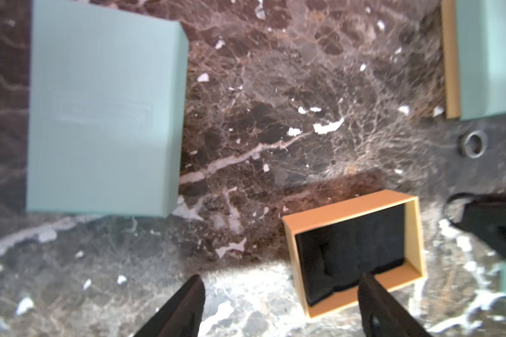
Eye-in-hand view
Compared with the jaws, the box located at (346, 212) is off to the right.
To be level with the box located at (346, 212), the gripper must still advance 3.2 cm.
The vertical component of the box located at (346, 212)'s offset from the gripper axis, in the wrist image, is 1.5 cm up.
